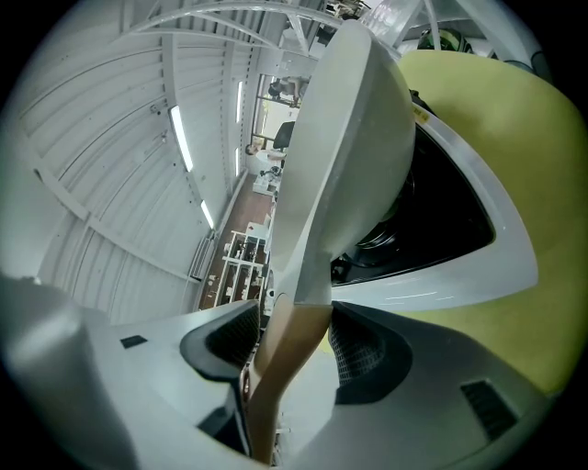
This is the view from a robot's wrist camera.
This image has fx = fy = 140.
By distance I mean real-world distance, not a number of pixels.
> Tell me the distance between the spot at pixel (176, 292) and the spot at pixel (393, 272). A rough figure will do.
around 4.4 m
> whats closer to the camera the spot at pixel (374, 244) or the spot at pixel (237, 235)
the spot at pixel (374, 244)
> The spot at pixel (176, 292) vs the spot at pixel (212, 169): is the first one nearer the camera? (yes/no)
yes
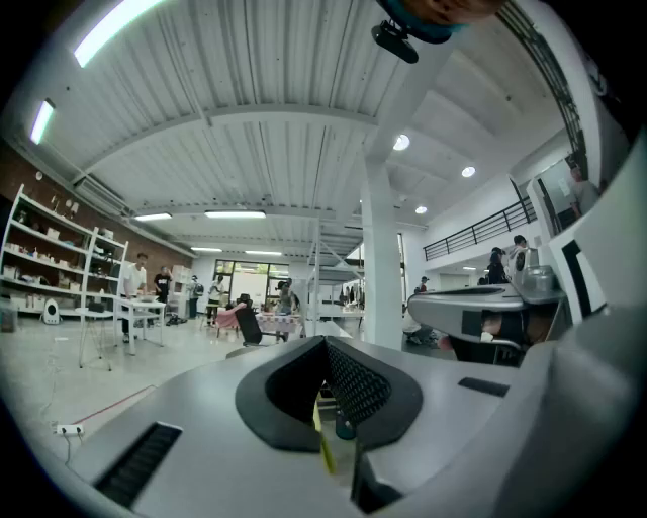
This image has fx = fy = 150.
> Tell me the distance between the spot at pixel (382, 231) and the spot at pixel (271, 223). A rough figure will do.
around 3.0 m
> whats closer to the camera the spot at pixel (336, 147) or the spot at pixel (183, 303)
the spot at pixel (336, 147)
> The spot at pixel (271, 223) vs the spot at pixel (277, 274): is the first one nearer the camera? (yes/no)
yes
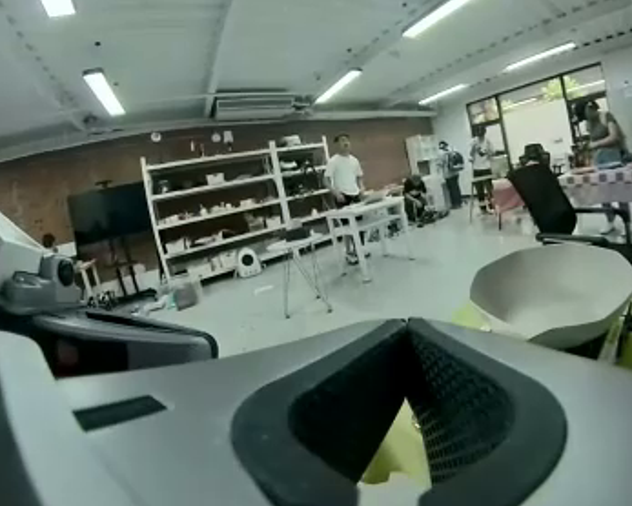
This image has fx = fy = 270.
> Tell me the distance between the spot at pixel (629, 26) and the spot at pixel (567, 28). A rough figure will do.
around 1.4 m
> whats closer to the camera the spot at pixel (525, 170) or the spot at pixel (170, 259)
the spot at pixel (525, 170)
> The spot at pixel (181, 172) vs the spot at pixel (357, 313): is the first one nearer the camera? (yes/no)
no
